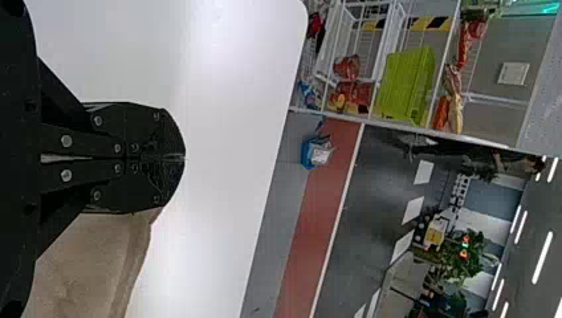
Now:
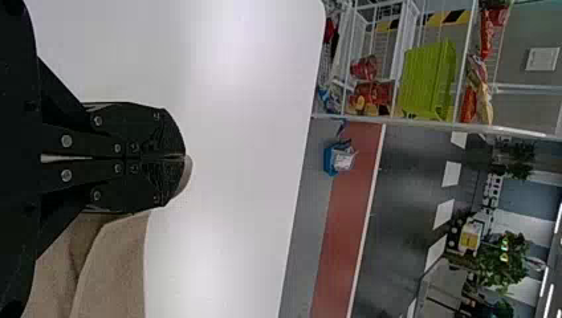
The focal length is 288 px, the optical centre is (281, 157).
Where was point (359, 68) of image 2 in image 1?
[342, 66]
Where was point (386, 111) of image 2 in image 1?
[365, 110]
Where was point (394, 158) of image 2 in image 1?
[370, 154]
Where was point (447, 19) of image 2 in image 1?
[431, 24]
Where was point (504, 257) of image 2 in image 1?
[463, 253]
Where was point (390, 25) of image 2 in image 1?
[376, 25]
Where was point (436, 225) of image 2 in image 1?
[405, 221]
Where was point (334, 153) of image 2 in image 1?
[312, 147]
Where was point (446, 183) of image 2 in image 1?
[417, 181]
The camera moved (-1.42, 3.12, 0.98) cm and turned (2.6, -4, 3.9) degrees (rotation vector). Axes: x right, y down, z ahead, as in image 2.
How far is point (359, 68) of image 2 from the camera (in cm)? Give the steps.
Same point in image 1: (342, 66)
Lens distortion: small
With the camera's turn undone = (342, 66) rotated by (-2.6, 4, -3.9) degrees = (356, 74)
Shift in y = 74 - 68 = 6 px, too small to triangulate
Depth ≈ 152.9 cm
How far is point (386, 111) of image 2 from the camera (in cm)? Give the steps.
Same point in image 1: (365, 110)
Lens distortion: small
With the camera's turn undone = (365, 110) rotated by (-2.6, 4, -3.9) degrees = (384, 116)
Shift in y = 116 - 111 = 5 px, too small to triangulate
Depth ≈ 215.6 cm
